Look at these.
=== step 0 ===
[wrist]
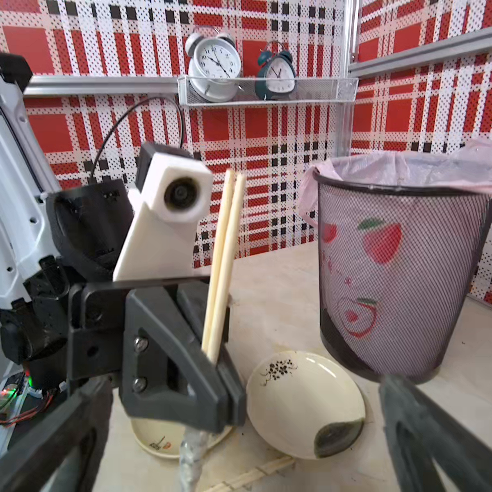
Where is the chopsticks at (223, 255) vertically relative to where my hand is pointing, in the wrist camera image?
up 1.3 inches
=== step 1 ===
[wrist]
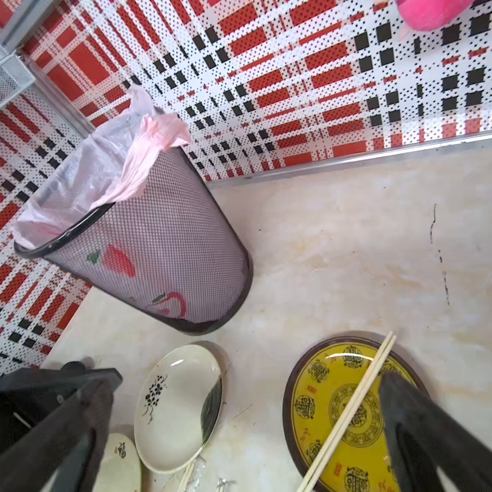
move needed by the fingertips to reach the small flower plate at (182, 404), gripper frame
left 3.6 inches, down 11.5 inches, forward 7.9 inches
